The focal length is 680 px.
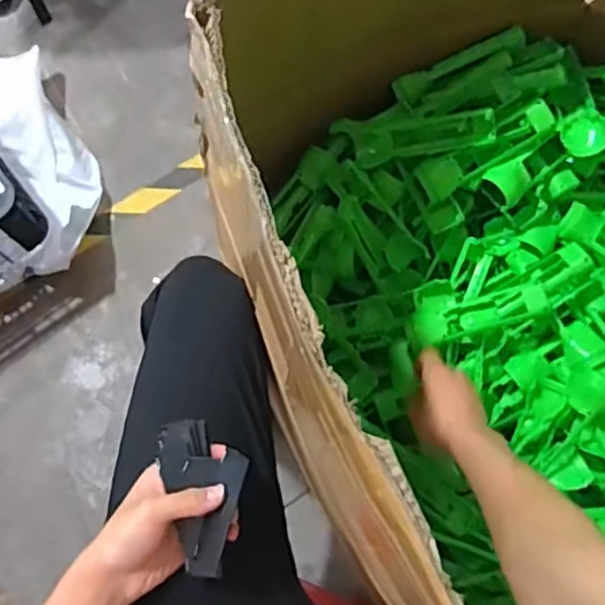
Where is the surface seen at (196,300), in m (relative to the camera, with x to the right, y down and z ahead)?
(-0.106, -0.002, 0.673)

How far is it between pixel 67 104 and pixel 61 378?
0.575 m

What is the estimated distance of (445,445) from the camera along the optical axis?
653 mm

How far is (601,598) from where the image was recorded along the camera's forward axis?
0.429 m

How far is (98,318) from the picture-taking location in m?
1.200

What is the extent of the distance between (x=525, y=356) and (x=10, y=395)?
849 millimetres

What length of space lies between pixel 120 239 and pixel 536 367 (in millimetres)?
764

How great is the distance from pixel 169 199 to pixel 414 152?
60.8 cm

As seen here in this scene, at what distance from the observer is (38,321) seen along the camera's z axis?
3.958 feet

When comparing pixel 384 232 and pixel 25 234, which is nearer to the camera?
pixel 384 232

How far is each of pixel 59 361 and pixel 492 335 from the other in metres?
0.745

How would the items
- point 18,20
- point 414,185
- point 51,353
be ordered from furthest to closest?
point 18,20
point 51,353
point 414,185

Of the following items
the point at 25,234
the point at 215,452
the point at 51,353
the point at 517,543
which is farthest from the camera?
the point at 51,353

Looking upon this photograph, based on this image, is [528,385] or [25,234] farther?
[25,234]

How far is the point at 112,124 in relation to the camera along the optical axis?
4.448ft

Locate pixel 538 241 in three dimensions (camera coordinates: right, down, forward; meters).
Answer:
(0.295, -0.078, 0.871)

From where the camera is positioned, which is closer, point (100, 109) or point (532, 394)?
point (532, 394)

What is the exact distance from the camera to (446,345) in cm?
84.9

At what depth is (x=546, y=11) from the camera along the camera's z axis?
79.4 cm

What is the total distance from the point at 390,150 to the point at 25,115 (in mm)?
780

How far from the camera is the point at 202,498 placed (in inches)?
21.21

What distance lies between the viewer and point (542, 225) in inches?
34.11

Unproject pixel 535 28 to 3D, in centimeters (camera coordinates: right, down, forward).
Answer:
(27.8, -32.9, 81.5)
